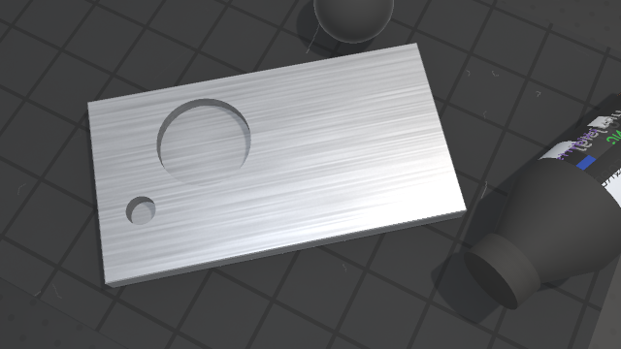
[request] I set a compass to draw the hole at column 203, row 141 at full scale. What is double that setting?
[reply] 1.8 inches
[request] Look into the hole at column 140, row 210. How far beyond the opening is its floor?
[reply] 0.4 inches
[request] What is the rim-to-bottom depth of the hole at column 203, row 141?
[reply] 0.3 inches
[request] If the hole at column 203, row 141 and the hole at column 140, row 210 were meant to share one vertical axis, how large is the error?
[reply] 1.7 inches
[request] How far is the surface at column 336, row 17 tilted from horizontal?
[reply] 64 degrees
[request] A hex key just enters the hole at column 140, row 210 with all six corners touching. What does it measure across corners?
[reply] 0.5 inches
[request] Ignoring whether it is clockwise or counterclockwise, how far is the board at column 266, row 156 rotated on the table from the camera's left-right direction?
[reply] 12 degrees
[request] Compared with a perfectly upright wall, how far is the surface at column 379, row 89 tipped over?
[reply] 90 degrees
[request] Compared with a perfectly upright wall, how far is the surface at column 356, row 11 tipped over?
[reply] 43 degrees
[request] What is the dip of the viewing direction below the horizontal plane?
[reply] 71 degrees
